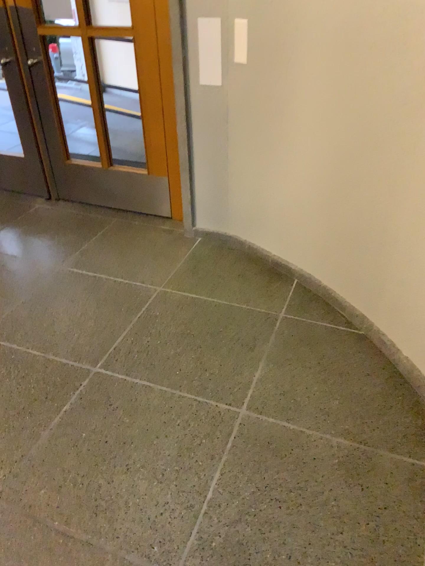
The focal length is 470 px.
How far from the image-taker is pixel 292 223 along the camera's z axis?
2.63 meters

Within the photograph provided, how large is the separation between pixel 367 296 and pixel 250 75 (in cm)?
128

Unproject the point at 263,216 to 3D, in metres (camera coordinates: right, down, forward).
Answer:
(0.31, -0.36, 2.80)

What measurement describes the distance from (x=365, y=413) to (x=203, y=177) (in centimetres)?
170

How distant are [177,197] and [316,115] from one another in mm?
1304

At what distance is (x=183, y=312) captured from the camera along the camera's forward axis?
2562 mm

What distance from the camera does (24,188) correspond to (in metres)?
3.79

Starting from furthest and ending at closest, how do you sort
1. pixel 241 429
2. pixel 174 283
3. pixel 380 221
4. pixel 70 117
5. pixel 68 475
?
1. pixel 70 117
2. pixel 174 283
3. pixel 380 221
4. pixel 241 429
5. pixel 68 475

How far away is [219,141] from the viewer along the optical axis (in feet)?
9.16

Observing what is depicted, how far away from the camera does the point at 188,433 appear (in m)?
1.91

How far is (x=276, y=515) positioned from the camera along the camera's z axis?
1.62 metres

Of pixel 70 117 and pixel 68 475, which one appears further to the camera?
pixel 70 117

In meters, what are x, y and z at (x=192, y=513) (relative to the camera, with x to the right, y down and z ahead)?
(-0.07, 0.82, 1.63)

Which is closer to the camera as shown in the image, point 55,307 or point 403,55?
point 403,55

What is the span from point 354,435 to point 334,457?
14 centimetres

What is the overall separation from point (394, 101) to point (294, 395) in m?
1.27

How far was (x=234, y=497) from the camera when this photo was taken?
5.50ft

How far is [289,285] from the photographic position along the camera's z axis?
2.73 meters

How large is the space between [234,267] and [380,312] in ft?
3.24

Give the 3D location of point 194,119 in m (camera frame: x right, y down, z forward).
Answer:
(-0.10, -0.93, 2.76)

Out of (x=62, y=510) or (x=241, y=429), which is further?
(x=241, y=429)

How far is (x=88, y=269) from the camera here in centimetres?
293

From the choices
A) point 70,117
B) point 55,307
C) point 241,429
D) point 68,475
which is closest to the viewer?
point 68,475
